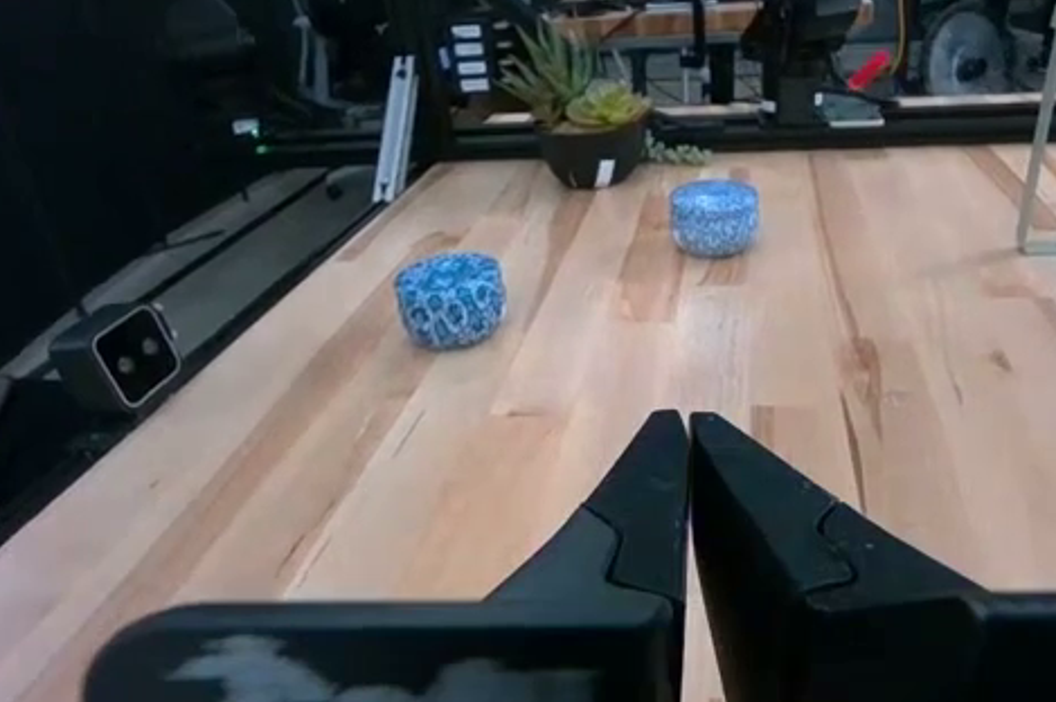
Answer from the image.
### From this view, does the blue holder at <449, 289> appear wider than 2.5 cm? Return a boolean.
true

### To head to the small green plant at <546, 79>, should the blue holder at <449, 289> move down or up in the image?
up

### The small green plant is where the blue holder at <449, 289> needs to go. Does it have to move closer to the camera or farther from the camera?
farther

